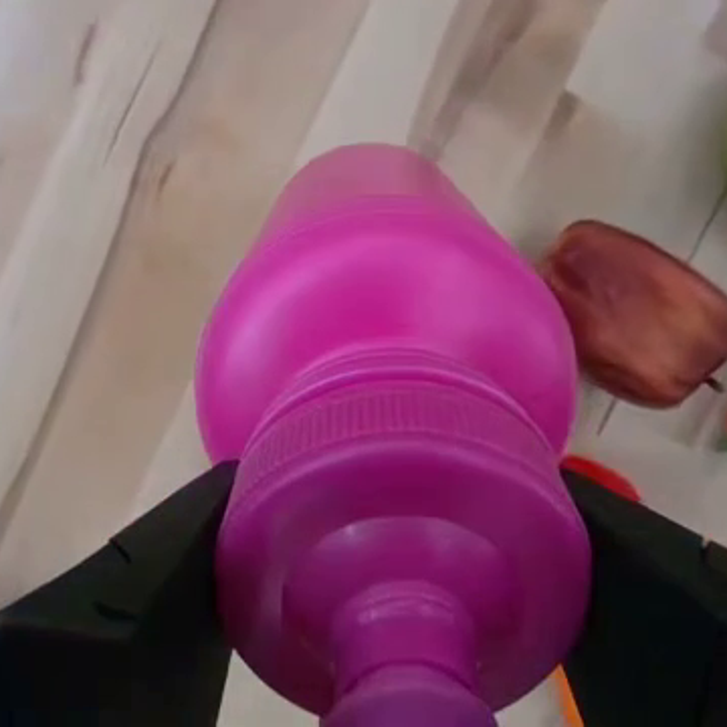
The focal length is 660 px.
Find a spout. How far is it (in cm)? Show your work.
Position in the image: (406, 651)
Opposite edges: (334, 654), (473, 654)
Size in pixels = 473 - 334 = 139 px
Actual size: about 1.6 cm
Depth = focal length * actual size / size in pixels = 660 * 1.6 / 139 = 7.6 cm
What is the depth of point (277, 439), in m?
0.084
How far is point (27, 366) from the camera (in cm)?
27.3
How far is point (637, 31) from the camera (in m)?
0.276
